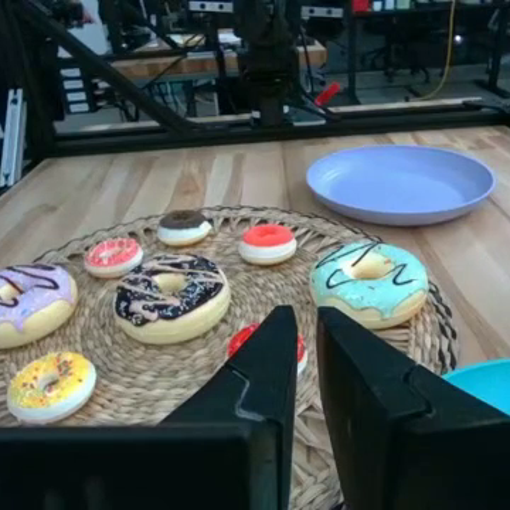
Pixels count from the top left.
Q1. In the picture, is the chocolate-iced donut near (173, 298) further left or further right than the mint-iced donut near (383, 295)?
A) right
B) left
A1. B) left

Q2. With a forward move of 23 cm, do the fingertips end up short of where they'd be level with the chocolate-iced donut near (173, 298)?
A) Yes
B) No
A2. B) No

